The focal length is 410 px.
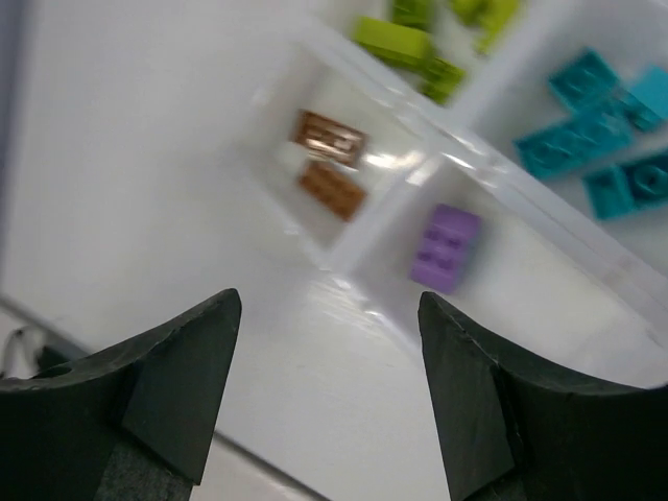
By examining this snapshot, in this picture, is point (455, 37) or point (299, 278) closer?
point (455, 37)

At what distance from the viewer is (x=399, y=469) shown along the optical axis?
0.348 m

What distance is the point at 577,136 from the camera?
0.256 m

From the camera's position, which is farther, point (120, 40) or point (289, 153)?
point (120, 40)

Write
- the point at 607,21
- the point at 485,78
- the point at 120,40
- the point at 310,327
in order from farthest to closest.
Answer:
the point at 120,40, the point at 310,327, the point at 607,21, the point at 485,78

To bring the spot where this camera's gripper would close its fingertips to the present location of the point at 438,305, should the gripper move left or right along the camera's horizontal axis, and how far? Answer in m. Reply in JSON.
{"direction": "right", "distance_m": 0.034}

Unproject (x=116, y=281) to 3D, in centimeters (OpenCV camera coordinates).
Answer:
(-27.5, 4.0, 49.6)

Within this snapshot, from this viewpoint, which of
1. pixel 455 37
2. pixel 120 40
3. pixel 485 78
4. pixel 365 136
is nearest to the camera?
pixel 485 78

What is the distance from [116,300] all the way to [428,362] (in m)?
0.480

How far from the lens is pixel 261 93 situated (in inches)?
13.69

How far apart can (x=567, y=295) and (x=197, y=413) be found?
0.881ft

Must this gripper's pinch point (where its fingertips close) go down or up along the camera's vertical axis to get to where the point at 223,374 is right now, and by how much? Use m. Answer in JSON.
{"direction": "down", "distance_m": 0.021}

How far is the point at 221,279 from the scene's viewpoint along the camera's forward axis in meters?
0.425

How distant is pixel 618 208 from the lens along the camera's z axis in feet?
0.780

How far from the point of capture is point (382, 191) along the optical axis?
0.264m

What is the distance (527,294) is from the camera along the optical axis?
300mm

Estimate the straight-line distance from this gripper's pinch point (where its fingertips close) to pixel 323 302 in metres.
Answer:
0.227

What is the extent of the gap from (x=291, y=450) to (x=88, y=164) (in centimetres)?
42.3

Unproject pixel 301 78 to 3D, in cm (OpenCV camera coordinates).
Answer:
(-3.6, -14.9, 35.9)

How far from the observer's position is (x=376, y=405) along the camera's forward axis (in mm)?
355

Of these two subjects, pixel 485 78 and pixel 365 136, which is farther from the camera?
pixel 365 136

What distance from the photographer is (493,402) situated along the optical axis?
0.073 m

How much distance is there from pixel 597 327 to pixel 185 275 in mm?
386

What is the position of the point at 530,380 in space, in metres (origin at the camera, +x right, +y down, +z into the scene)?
(0.032, 0.022, 0.069)

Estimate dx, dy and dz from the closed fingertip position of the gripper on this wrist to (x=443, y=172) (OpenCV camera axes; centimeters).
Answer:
(6.9, -6.6, 10.9)

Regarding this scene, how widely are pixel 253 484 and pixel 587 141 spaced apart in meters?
0.423

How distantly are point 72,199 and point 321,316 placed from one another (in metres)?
0.388
